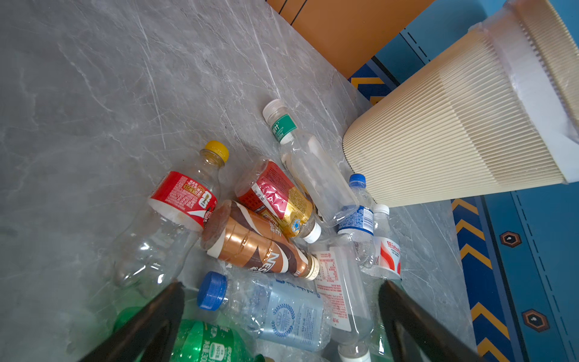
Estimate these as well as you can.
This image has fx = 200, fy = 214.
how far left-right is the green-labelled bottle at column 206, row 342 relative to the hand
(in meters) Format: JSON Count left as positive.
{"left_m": 0.065}
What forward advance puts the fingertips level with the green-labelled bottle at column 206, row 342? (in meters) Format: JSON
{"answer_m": 0.037}
